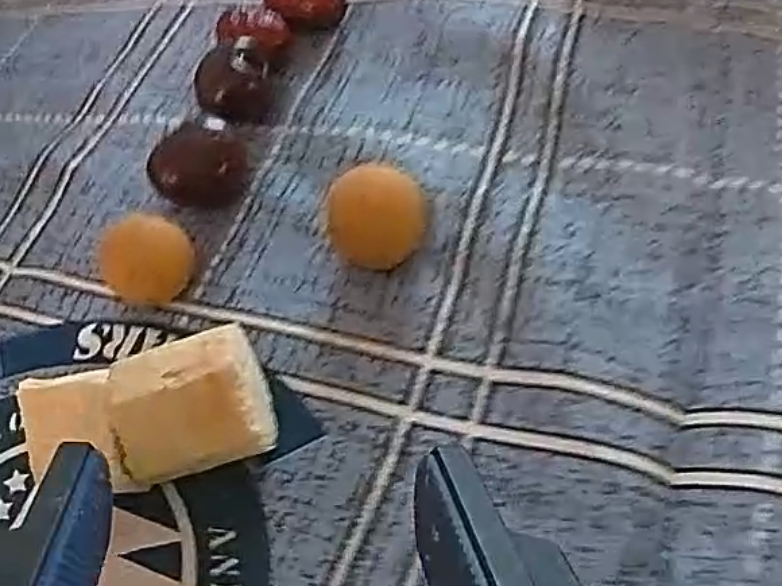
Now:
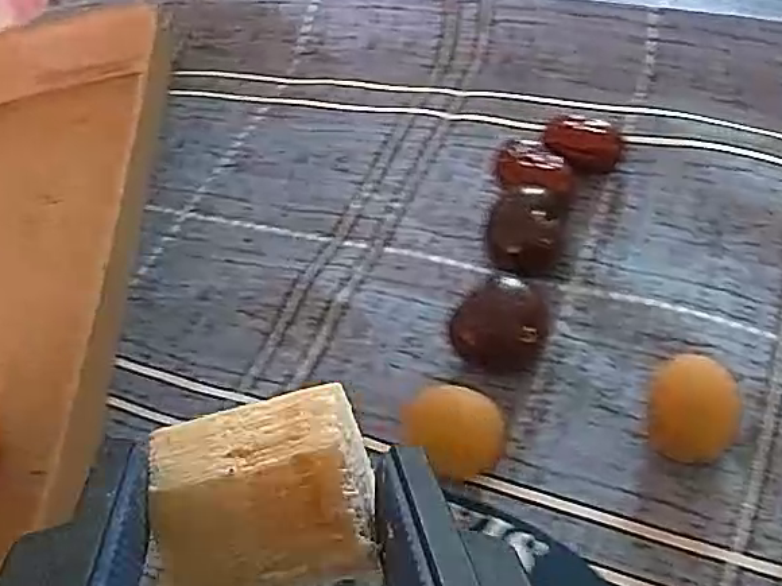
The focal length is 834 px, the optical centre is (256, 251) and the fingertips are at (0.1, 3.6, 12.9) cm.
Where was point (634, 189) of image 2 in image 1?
[354, 39]
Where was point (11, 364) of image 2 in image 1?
out of view
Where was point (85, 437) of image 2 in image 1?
out of view
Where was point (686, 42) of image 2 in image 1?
out of view
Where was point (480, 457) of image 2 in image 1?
[172, 283]
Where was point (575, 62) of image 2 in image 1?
out of view
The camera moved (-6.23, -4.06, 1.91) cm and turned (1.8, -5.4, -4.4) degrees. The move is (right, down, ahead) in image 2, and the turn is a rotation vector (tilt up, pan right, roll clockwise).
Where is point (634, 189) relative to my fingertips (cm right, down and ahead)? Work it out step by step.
In image 1: (354, 39)
Lens distortion: too large to triangulate
Depth by eye ≈ 26.3 cm
Right of the camera ≈ 12.9 cm
Down from the camera ≈ -2.1 cm
From the fingertips = (right, down, depth) - fingertips = (12.9, -2.1, 26.3) - (0.1, 3.6, 12.9) = (12.8, -5.7, 13.4) cm
Is that point where the fingertips would close? no
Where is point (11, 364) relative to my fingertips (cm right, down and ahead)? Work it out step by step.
In image 1: out of view, so can't triangulate
Depth by eye ≈ 29.5 cm
Right of the camera ≈ -9.0 cm
Down from the camera ≈ 4.2 cm
From the fingertips = (right, down, depth) - fingertips = (-9.0, 4.2, 29.5) - (0.1, 3.6, 12.9) = (-9.1, 0.6, 16.6) cm
Is that point where the fingertips would close? no
